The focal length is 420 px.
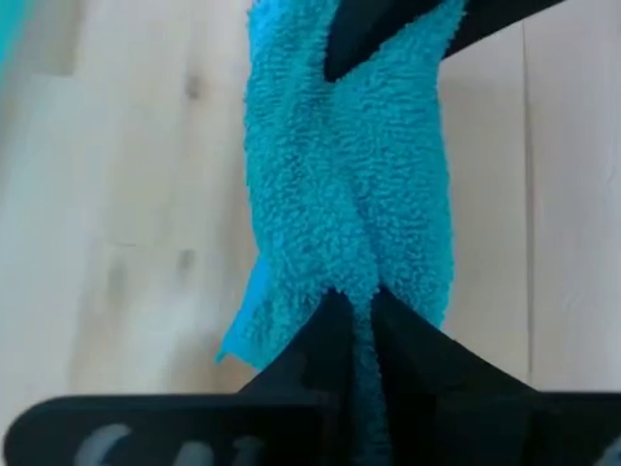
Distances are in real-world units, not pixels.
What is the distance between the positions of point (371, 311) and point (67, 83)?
164 mm

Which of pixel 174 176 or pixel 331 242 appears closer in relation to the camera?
pixel 331 242

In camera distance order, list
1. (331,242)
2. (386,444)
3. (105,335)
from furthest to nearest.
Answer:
1. (105,335)
2. (331,242)
3. (386,444)

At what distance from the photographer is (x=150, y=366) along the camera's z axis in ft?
0.521

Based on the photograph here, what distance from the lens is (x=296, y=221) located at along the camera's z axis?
0.109m

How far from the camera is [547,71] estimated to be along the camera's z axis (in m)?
0.185

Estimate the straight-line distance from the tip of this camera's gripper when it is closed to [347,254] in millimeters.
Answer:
16

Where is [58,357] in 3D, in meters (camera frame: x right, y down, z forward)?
(-0.095, 0.047, 0.158)

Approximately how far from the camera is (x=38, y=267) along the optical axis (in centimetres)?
16.4

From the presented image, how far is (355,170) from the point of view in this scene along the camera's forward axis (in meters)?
0.110

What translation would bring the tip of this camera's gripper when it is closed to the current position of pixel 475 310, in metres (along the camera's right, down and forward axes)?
(0.054, 0.011, 0.057)

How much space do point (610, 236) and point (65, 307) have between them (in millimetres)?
223

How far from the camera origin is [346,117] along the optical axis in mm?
114

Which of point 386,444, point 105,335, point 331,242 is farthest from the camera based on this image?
point 105,335

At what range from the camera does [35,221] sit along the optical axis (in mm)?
167

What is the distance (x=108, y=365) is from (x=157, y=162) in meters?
0.081

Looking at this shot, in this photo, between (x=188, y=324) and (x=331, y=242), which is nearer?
(x=331, y=242)

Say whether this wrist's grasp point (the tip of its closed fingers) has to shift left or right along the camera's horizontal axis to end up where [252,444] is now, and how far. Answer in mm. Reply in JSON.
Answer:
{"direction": "left", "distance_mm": 17}

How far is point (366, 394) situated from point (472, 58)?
0.522 feet

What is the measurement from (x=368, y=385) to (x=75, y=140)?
15.4cm

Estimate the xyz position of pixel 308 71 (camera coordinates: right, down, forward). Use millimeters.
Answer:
(-1, -46, 121)

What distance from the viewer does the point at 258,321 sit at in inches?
4.38

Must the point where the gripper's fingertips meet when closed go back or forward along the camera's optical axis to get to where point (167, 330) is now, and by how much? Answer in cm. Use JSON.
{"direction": "forward", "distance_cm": 5.2}

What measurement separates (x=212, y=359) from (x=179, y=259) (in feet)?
0.134

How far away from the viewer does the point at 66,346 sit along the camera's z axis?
6.26 inches

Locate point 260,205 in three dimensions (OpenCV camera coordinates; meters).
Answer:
(-0.014, -0.008, 0.116)
